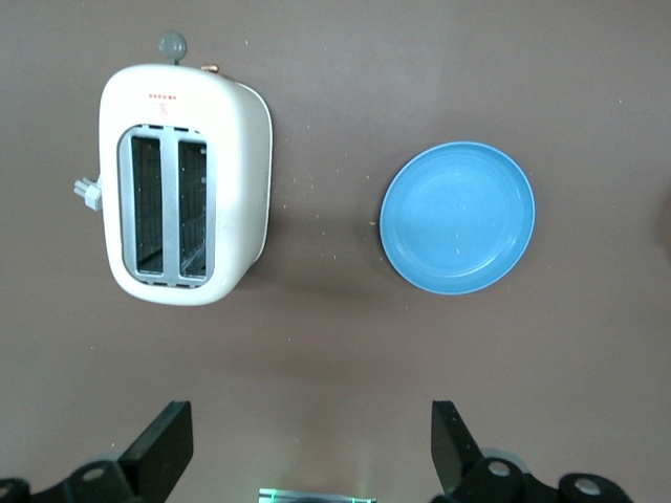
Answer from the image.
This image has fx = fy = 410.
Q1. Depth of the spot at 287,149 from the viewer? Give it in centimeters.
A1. 51.2

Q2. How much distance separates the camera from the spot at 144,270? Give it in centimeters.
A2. 39.5

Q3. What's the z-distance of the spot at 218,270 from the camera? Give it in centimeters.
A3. 38.5

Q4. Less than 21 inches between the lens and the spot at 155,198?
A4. yes

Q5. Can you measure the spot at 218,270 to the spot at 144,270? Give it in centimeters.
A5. 7.6

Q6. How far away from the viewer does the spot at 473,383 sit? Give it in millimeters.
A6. 612

